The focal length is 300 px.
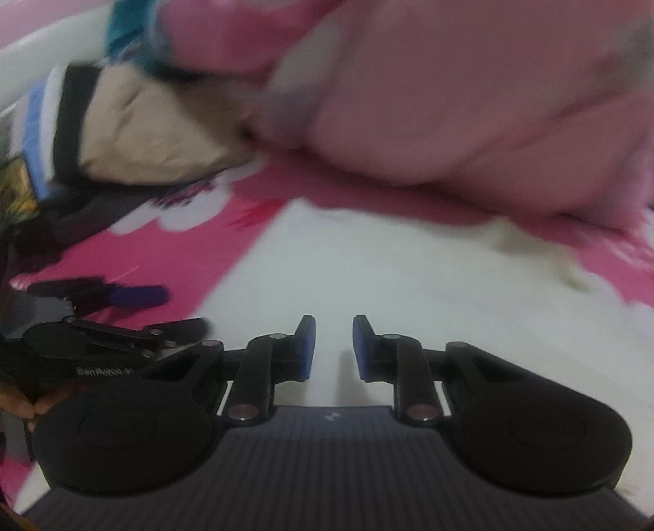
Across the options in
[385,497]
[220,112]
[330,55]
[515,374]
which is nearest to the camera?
[385,497]

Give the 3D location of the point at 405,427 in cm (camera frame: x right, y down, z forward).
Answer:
(1.5, 3.4, 5.4)

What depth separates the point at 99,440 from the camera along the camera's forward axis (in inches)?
1.54

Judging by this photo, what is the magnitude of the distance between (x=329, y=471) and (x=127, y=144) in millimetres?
427

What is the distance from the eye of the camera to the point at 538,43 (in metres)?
0.113

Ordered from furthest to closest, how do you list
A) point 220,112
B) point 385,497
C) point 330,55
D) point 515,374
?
point 220,112, point 330,55, point 515,374, point 385,497

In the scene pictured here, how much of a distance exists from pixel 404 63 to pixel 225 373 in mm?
227

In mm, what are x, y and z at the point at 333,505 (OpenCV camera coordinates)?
(0, 37, 35)

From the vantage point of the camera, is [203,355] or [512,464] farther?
[203,355]

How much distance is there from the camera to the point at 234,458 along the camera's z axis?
4.4cm

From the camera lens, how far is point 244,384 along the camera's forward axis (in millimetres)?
69

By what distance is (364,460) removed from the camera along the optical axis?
0.045 metres

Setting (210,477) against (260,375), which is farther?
(260,375)

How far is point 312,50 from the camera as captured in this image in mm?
237

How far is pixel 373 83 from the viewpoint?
0.216 meters

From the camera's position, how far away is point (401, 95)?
20.5 centimetres

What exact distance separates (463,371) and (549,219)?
34.2 centimetres

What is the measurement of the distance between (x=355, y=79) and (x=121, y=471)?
0.278 meters

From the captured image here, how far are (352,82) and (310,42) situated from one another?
6.4 cm

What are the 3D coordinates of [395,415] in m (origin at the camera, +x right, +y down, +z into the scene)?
(0.014, 0.033, 0.059)

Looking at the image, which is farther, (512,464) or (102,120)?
(102,120)

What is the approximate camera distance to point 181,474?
3.8 cm

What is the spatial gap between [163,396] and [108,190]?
0.369m
